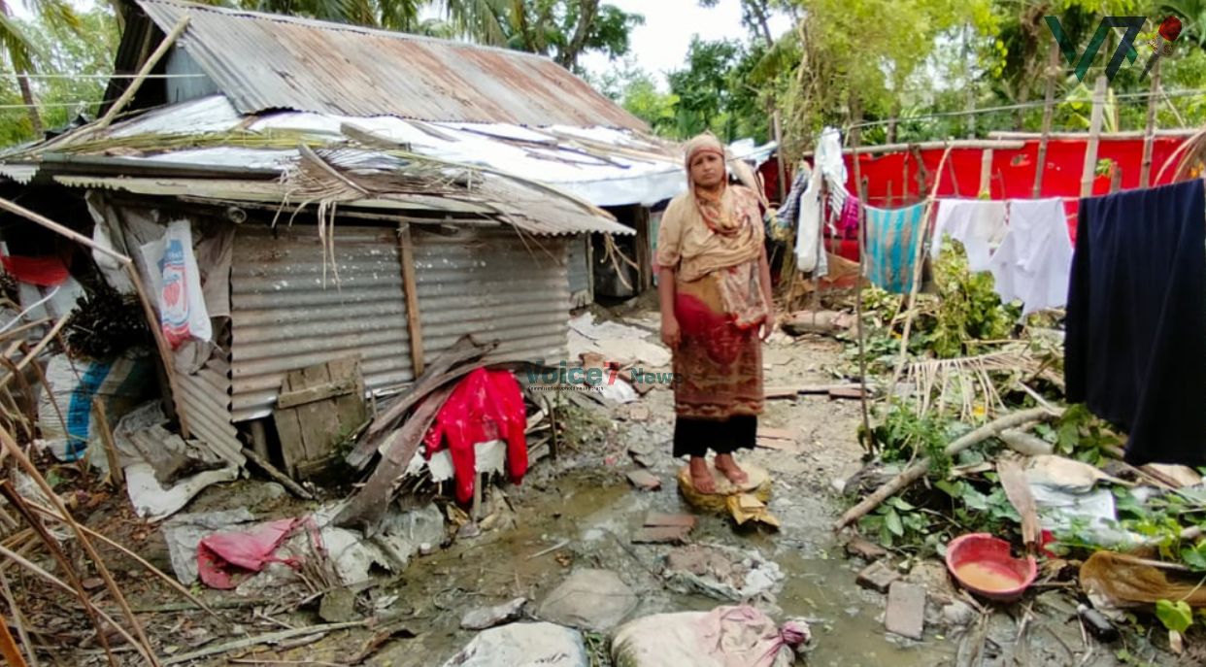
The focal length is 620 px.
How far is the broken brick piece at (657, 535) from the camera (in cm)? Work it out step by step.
Edges: (632, 535), (689, 534)
True size ≈ 34.6 cm
Apparent size = √((689 − 632)² + (535 − 534)²) = 57 px
Distance from the camera = focal length × true size ÷ apparent size = 620 × 34.6 ÷ 57 = 376.4 cm
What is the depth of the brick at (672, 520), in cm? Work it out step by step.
Edges: (644, 518), (696, 520)
True size ≈ 32.7 cm
Apparent size = √((696 − 644)² + (520 − 518)²) = 52 px
Distance from the camera = focal length × true size ÷ apparent size = 620 × 32.7 ÷ 52 = 389.9 cm
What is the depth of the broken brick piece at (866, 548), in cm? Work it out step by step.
Edges: (846, 541), (885, 557)
True size ≈ 23.4 cm
Apparent size = √((885 − 846)² + (557 − 541)²) = 42 px
Distance from the camera = focal length × true size ÷ apparent size = 620 × 23.4 ÷ 42 = 345.4 cm
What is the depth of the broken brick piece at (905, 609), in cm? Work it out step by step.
Edges: (904, 581), (904, 637)
True size ≈ 27.1 cm
Apparent size = 637 − 581 = 56 px
Distance from the camera = focal length × true size ÷ apparent size = 620 × 27.1 ÷ 56 = 300.0 cm
